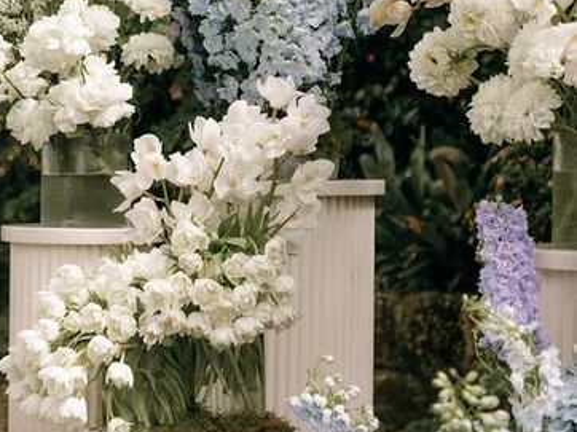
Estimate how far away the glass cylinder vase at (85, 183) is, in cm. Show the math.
Endpoints: (87, 132), (87, 227)
True size ≈ 23.8 cm
Apparent size = 227 - 132 = 95 px
Focal length ≈ 1490 px
Distance from the camera = focal length * true size / apparent size = 1490 * 23.8 / 95 = 373.3 cm
